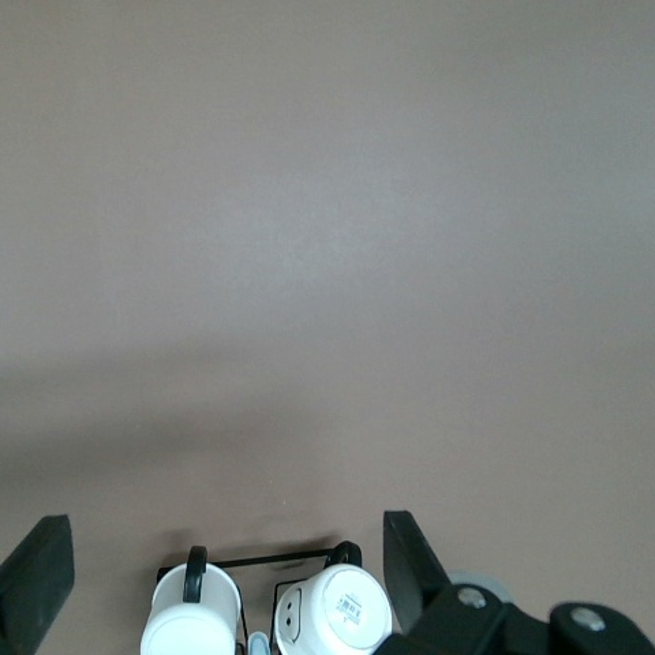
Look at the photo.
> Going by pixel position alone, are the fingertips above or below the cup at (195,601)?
Above
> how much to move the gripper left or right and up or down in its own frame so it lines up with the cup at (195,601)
Left by 5.0 cm, then down by 23.1 cm
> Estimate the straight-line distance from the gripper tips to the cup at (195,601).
About 38.4 cm
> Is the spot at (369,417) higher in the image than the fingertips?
Yes
